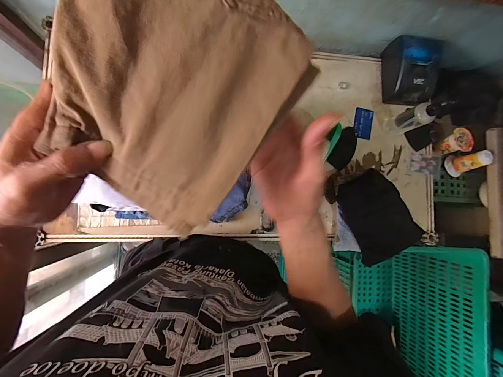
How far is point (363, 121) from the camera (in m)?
0.70
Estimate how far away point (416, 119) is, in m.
0.59
